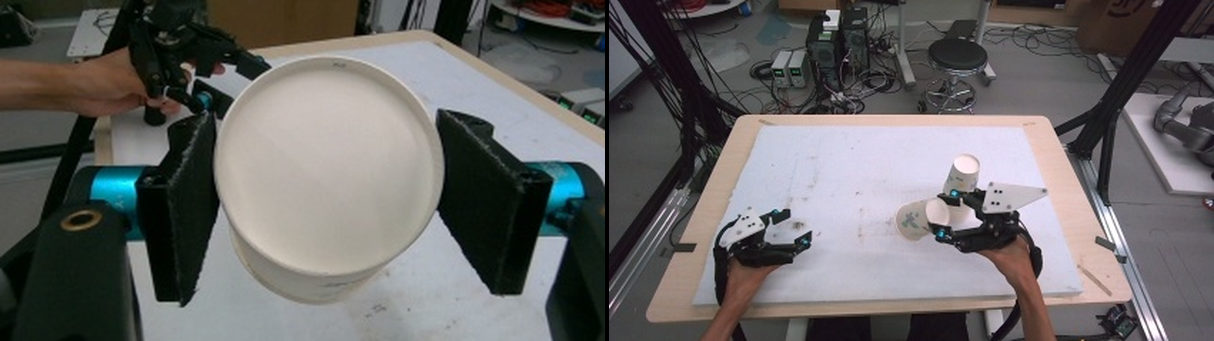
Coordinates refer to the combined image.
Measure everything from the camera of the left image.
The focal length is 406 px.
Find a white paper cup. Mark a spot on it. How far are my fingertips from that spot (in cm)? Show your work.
Where the fingertips would meet: pixel (325, 187), depth ≈ 11.2 cm
White paper cup: pixel (328, 164), depth ≈ 10.1 cm
Forward = object depth - fingertip depth = 10.1 - 11.2 = -1.1 cm
Right of the fingertips ≈ 0.0 cm
Down from the fingertips ≈ -0.6 cm
Distance = sqrt(forward^2 + right^2 + down^2) = sqrt((-1.1)^2 + 0.0^2 + (-0.6)^2) = 1.3 cm
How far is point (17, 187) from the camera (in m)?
1.382
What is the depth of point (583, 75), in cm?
220.8
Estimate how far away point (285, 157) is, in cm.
10.1
